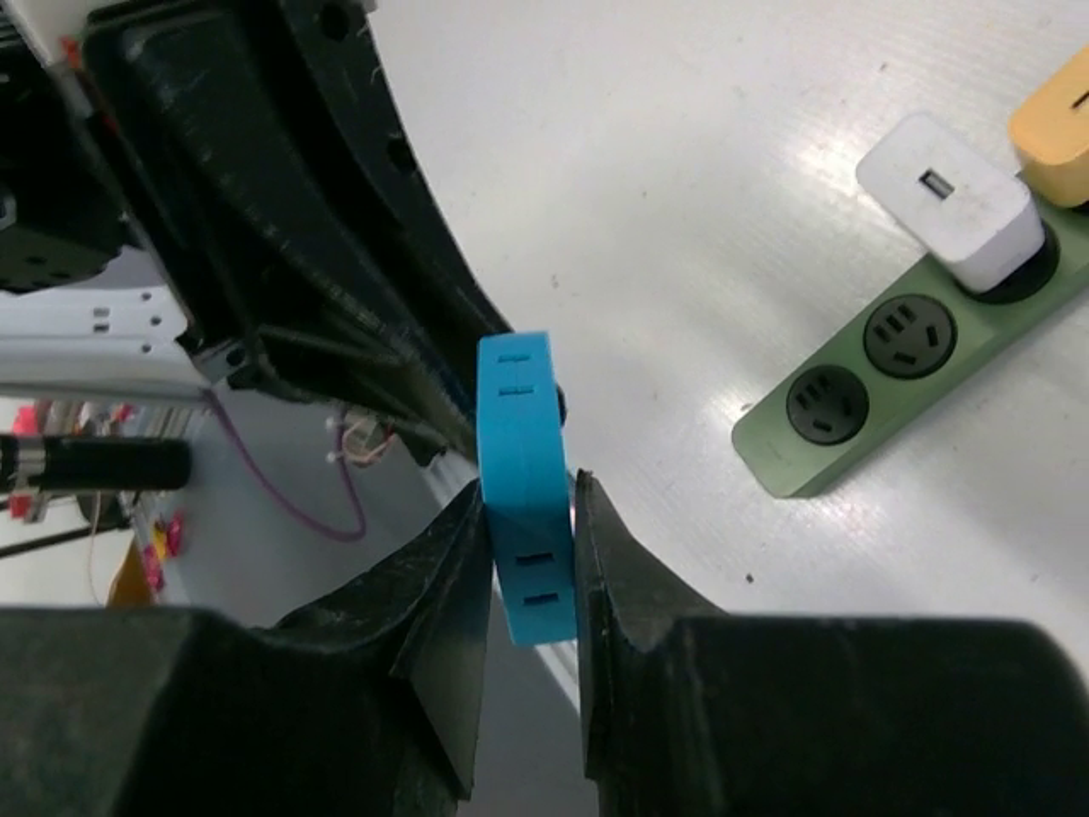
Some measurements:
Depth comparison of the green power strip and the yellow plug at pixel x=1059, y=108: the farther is the green power strip.
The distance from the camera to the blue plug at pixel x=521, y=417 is 13.7 centimeters.
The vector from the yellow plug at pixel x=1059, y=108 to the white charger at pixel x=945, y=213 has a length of 4.6 centimeters.
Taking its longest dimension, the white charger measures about 7.1 centimeters.
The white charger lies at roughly 22.5 centimeters from the camera.
